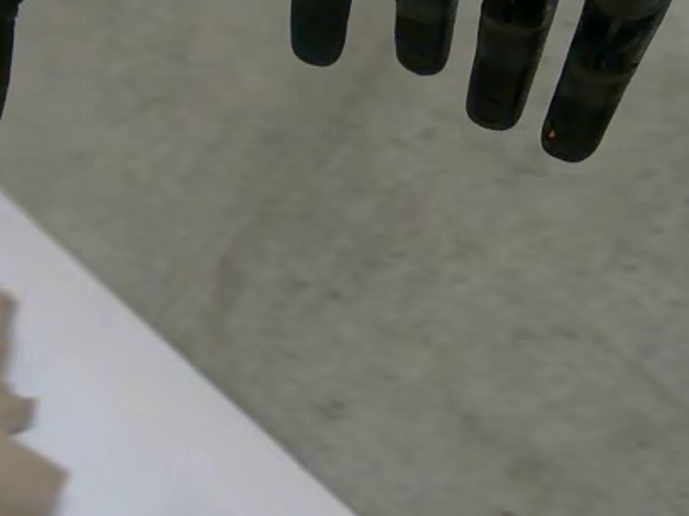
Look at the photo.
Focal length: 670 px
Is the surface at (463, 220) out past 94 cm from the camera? No
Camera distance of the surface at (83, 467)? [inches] 20.5 in
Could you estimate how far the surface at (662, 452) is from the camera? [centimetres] 63.2 cm
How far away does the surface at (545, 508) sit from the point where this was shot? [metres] 0.657 m
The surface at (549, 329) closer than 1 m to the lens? Yes
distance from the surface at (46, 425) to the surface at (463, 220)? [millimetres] 431 mm
